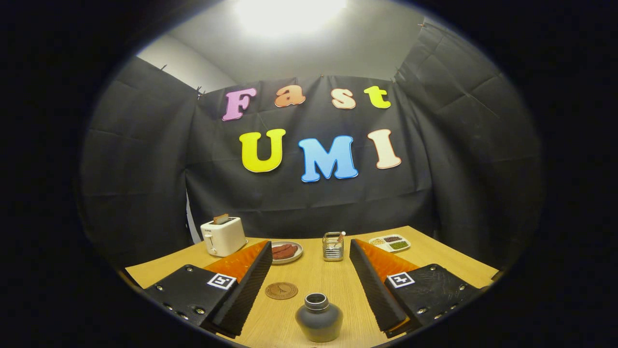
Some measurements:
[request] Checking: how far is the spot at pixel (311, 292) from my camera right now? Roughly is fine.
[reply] Around 31 cm
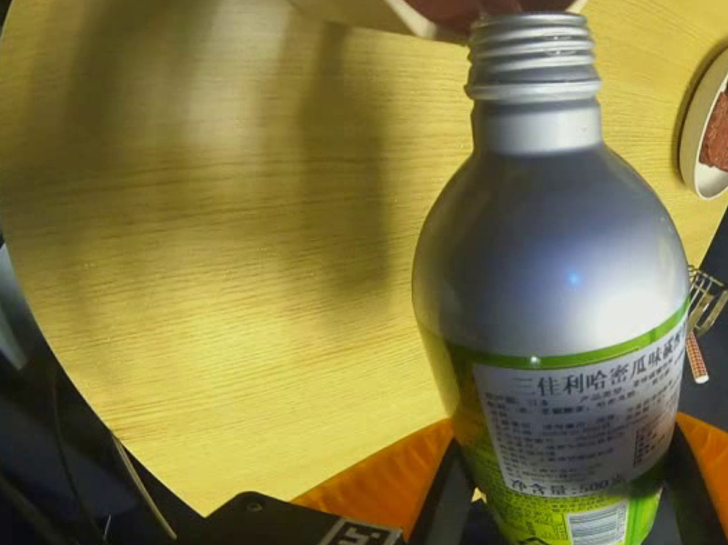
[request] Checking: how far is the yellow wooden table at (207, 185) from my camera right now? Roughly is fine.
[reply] Around 21 cm
